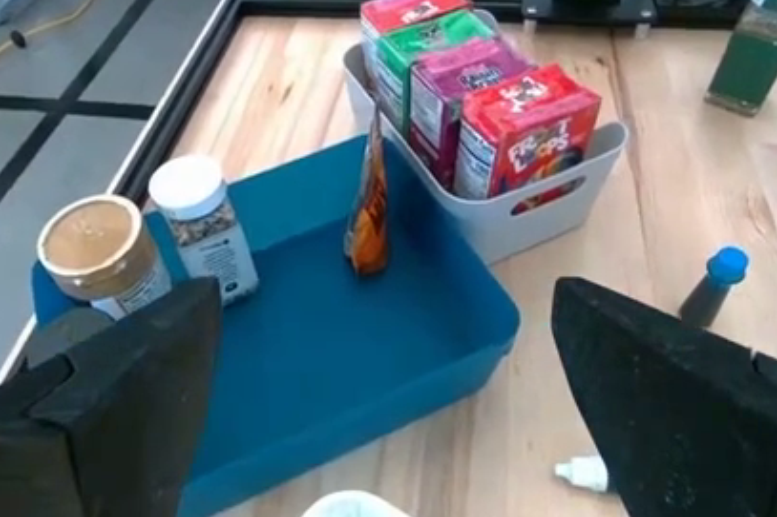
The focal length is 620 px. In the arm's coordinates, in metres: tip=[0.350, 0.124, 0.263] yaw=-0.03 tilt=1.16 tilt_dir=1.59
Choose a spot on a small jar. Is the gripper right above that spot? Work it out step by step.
Small jar: pixel (188, 189)
Spot straight below the gripper: below the image
Gap right in the image: about -0.115 m
Gap up in the image: about 0.204 m
Image right, in the arm's axes = (cos(yaw), sin(yaw)) = (cos(-0.03), sin(-0.03)) = (1.000, -0.030)
Image up, in the arm's axes = (-sin(yaw), cos(yaw)) = (0.030, 1.000)
Move = gap right * image right + gap up * image up = -0.115 * (1.000, -0.030) + 0.204 * (0.030, 1.000) = (-0.109, 0.207) m
New position = tip + move = (0.350, 0.124) + (-0.109, 0.207) = (0.241, 0.331) m
Length of the move = sqrt((-0.109)^2 + 0.207^2) = 0.234 m
Lined up (within 0.02 m)? 0.234 >= 0.02, so no
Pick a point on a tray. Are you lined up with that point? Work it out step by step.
Tray: pixel (354, 351)
Spot straight below the gripper: below the image
Gap right in the image: about -0.028 m
Gap up in the image: about 0.160 m
Image right, in the arm's axes = (cos(yaw), sin(yaw)) = (cos(-0.03), sin(-0.03)) = (1.000, -0.030)
Image up, in the arm's axes = (-sin(yaw), cos(yaw)) = (0.030, 1.000)
Move = gap right * image right + gap up * image up = -0.028 * (1.000, -0.030) + 0.160 * (0.030, 1.000) = (-0.023, 0.161) m
New position = tip + move = (0.350, 0.124) + (-0.023, 0.161) = (0.327, 0.285) m
Length of the move = sqrt((-0.023)^2 + 0.161^2) = 0.163 m
Lined up (within 0.02 m)? 0.163 >= 0.02, so no
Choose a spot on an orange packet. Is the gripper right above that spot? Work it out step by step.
Orange packet: pixel (365, 241)
Spot straight below the gripper: below the image
Gap right in the image: about -0.016 m
Gap up in the image: about 0.220 m
Image right, in the arm's axes = (cos(yaw), sin(yaw)) = (cos(-0.03), sin(-0.03)) = (1.000, -0.030)
Image up, in the arm's axes = (-sin(yaw), cos(yaw)) = (0.030, 1.000)
Move = gap right * image right + gap up * image up = -0.016 * (1.000, -0.030) + 0.220 * (0.030, 1.000) = (-0.009, 0.220) m
New position = tip + move = (0.350, 0.124) + (-0.009, 0.220) = (0.341, 0.344) m
Length of the move = sqrt((-0.009)^2 + 0.220^2) = 0.220 m
Lined up (within 0.02 m)? 0.220 >= 0.02, so no
